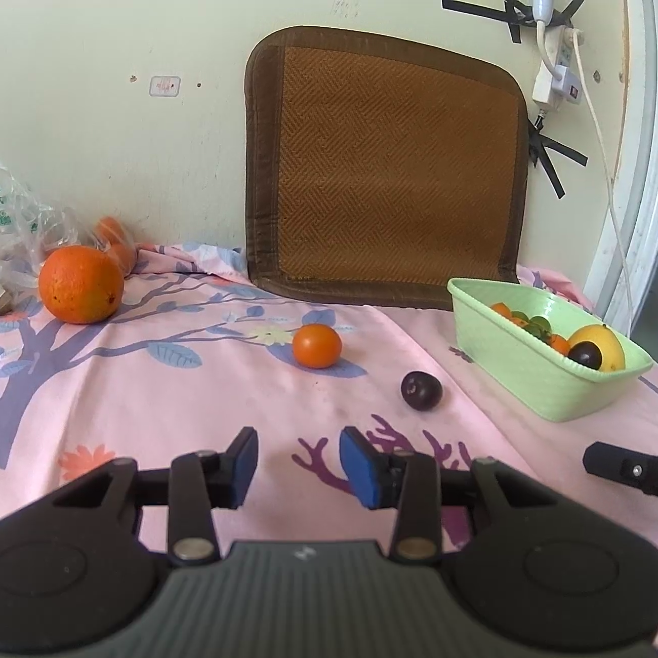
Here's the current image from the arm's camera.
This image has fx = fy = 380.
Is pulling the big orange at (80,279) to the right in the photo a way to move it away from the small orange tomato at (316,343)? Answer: No
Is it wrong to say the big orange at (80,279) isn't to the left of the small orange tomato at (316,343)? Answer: Yes
